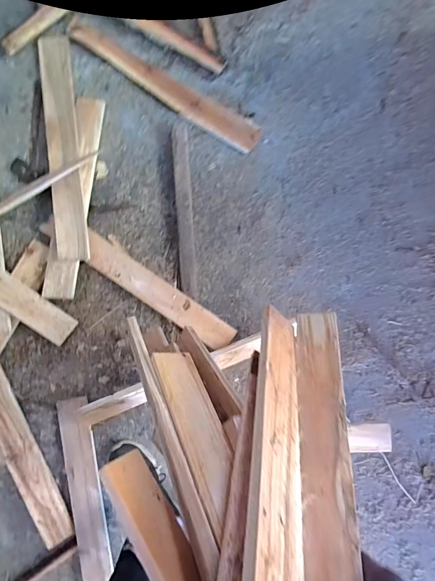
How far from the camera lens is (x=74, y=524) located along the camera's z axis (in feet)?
2.451

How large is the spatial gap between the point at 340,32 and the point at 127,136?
0.556 metres

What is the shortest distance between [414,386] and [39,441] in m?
0.896

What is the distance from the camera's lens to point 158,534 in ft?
1.192

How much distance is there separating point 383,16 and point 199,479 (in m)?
1.053

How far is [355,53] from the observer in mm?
814

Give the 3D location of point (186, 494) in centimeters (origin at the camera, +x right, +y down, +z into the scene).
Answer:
(-3.3, 22.3, 37.4)

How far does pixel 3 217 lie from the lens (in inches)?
29.39

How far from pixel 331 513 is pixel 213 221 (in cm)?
61.2

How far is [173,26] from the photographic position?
2.502 feet

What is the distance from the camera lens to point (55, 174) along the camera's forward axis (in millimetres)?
724

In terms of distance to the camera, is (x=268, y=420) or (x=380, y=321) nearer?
(x=268, y=420)

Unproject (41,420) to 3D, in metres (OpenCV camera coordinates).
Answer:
(-0.393, 0.290, 0.764)

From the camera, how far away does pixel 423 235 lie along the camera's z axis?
84.6cm

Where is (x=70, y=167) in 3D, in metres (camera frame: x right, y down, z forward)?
(-0.313, -0.262, 0.729)

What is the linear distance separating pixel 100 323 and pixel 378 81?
87.7cm

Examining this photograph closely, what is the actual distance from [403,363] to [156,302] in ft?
2.044

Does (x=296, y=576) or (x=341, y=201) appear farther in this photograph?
(x=341, y=201)

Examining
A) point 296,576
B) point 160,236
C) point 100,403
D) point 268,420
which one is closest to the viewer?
point 296,576

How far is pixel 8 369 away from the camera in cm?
75.6

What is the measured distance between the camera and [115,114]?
771 mm

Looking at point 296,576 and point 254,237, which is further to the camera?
point 254,237

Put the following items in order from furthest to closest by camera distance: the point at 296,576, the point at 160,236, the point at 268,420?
1. the point at 160,236
2. the point at 268,420
3. the point at 296,576
